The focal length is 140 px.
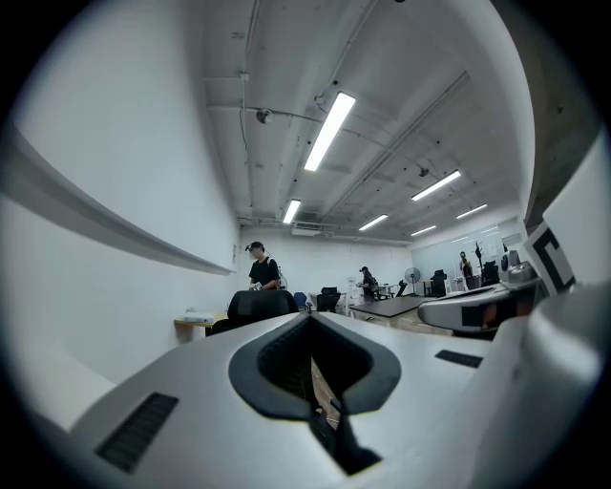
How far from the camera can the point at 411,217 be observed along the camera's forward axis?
5.134 metres

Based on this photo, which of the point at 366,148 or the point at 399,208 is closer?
the point at 366,148

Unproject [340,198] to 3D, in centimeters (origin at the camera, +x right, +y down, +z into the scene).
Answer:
(96.5, -122.0, 374.8)

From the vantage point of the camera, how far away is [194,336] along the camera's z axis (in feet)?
4.681

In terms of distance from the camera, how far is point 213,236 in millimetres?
2075

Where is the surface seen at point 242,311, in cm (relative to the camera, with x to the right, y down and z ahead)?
(-29.9, 33.4, 62.7)

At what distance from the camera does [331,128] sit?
1.374 meters

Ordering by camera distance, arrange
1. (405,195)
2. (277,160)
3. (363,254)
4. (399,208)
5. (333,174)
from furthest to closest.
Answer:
(363,254) → (399,208) → (405,195) → (333,174) → (277,160)

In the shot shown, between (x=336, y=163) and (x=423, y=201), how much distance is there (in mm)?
3695

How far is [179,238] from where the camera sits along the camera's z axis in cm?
110.9

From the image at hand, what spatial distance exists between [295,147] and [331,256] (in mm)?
3860

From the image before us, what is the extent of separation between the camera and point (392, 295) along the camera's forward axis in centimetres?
374.4

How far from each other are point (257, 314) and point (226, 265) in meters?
2.699

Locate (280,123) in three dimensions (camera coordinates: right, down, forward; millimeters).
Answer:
(-353, -1717, 1702)

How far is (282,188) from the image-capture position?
3104mm

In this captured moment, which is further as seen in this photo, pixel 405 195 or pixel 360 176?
pixel 405 195

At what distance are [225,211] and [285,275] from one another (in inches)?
105.89

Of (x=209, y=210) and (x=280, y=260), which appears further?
(x=280, y=260)

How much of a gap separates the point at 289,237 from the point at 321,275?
5.586 ft

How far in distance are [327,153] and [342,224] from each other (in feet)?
9.451

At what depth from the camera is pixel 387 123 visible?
65.34 inches

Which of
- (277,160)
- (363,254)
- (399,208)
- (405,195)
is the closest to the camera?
(277,160)

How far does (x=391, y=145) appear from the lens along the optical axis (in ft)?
6.723
